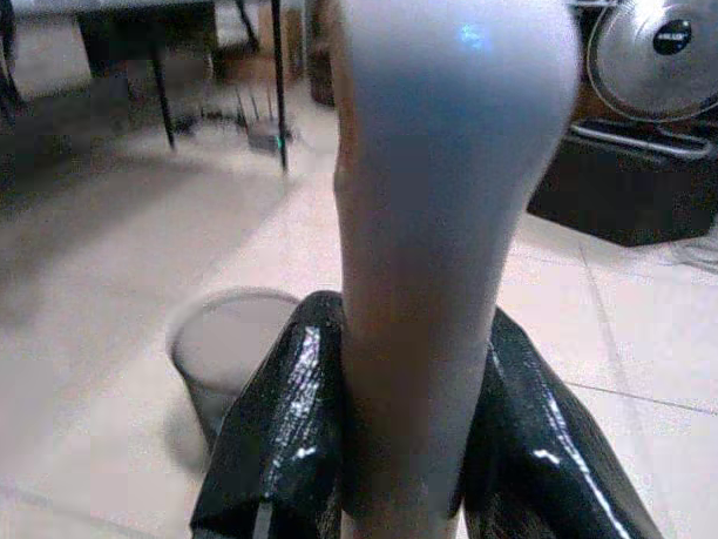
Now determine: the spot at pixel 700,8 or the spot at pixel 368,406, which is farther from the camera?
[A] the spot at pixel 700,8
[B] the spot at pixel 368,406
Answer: [A] the spot at pixel 700,8
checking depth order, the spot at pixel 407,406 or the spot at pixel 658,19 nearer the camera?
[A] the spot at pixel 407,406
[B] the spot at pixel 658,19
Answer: [A] the spot at pixel 407,406
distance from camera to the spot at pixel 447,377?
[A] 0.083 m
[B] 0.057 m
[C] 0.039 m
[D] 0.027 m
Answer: [B] 0.057 m
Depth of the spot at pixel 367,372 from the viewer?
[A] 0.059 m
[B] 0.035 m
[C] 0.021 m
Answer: [A] 0.059 m
